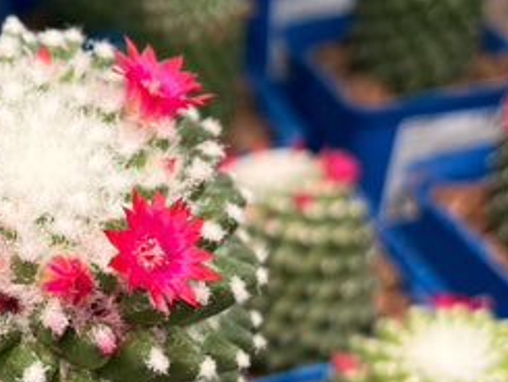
Input: Range to the white plant label near (432,144) in millimetres? Roughly is fine. Leave out the unit.
Output: 442
Input: What's the spatial distance between the surface at (9,121) and the white plant label near (432,144) in millimetres? Roughly is fine. Leave out the unit.
Output: 252
Input: Roughly how far is the surface at (156,92) from the surface at (146,144) in the actual scene in millimetres? Roughly is fine. Leave out the unit.
Output: 8
Input: How much distance separates the camera from the surface at (3,283) in millimetres? Roughly is fine. Leave out the unit.
Output: 205
